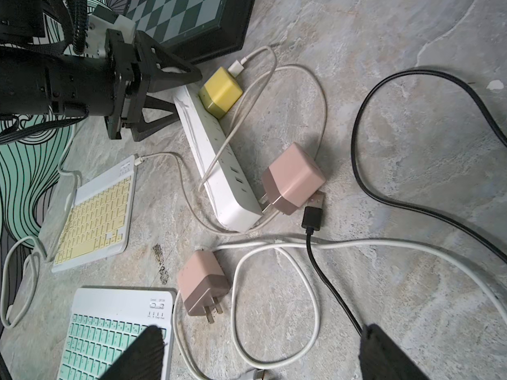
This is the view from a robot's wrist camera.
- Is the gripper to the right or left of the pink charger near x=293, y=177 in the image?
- Left
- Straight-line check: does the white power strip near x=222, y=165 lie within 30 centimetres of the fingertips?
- Yes
